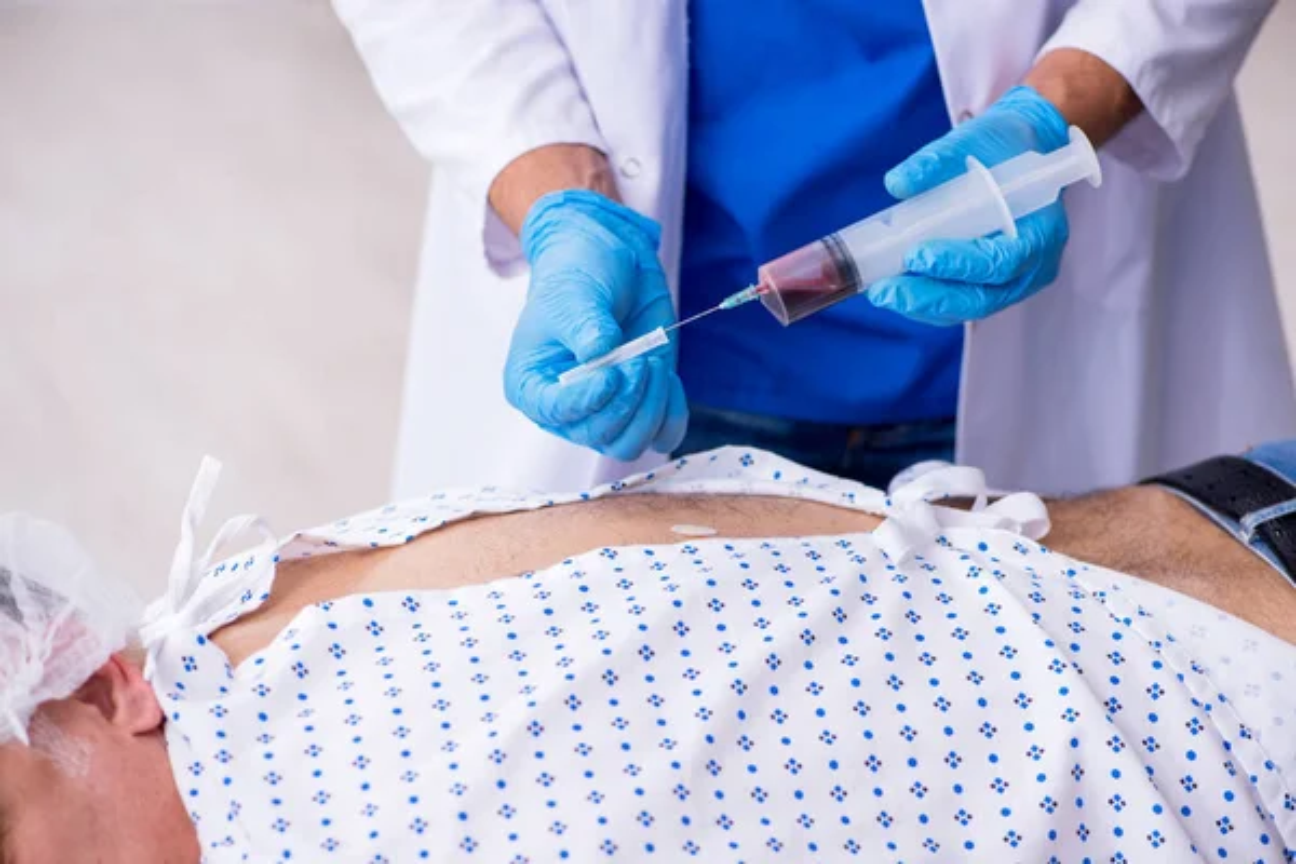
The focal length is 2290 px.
Of the spot at x=1074, y=335 and the spot at x=988, y=208, which is a longer way from the camera?
a) the spot at x=988, y=208
b) the spot at x=1074, y=335
b
quick q: the syringe at x=895, y=238 under 50 inches from the cam?
a) Yes
b) No
a
Say how much deeper the spot at x=590, y=9 sits than the blue nitrile glove at x=590, y=325.
a) 1 inch
b) 2 inches
c) 7 inches
d) 3 inches
c
How far is the needle at x=722, y=305 from me, looking through this camera?
a) 41 inches
b) 13 inches
c) 28 inches
d) 19 inches
a
What is the distance between the camera and the spot at x=260, y=629?
a) 40 inches
b) 84 inches
a
Find the real distance, not the image one, between the needle at x=722, y=305 and the syringe at x=895, y=238.
a) 3 inches
b) 2 inches
a
